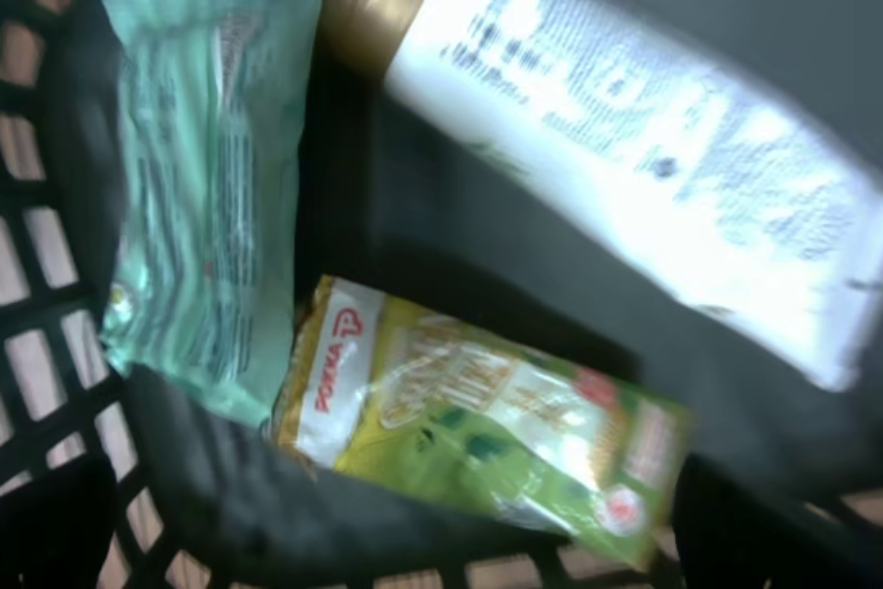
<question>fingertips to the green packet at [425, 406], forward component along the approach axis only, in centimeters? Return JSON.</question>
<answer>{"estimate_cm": 6.1}</answer>
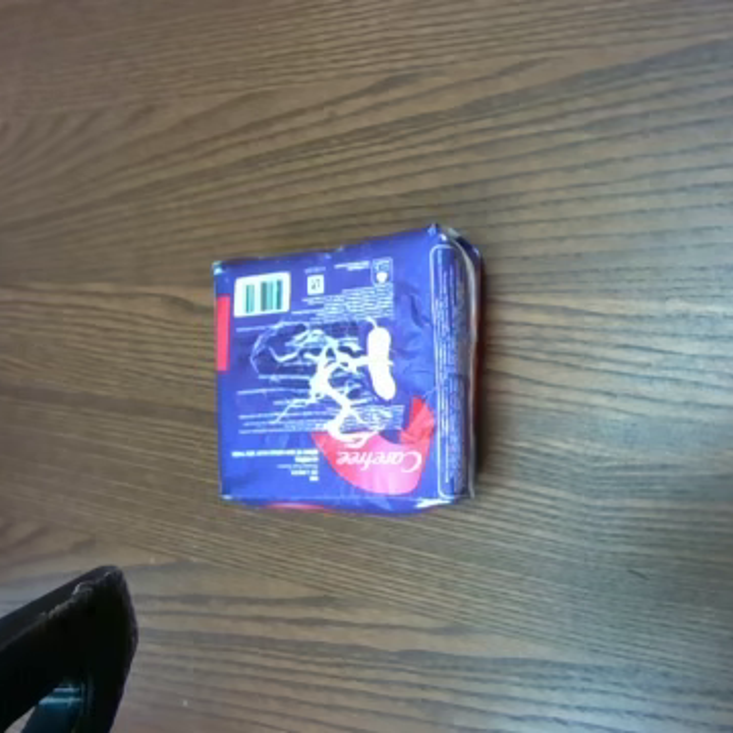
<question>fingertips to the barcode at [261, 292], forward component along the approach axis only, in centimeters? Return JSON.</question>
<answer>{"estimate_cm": 22.8}</answer>
